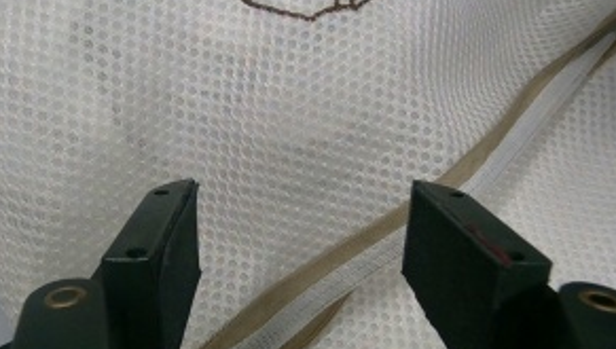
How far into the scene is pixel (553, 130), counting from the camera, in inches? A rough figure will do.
around 7 inches

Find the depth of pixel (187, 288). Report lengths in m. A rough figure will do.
around 0.09 meters

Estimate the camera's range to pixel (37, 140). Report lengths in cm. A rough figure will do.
around 12 centimeters

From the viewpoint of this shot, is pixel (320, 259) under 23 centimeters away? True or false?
true

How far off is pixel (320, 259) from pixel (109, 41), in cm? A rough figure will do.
around 9 centimeters

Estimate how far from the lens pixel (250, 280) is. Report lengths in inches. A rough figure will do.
around 5 inches

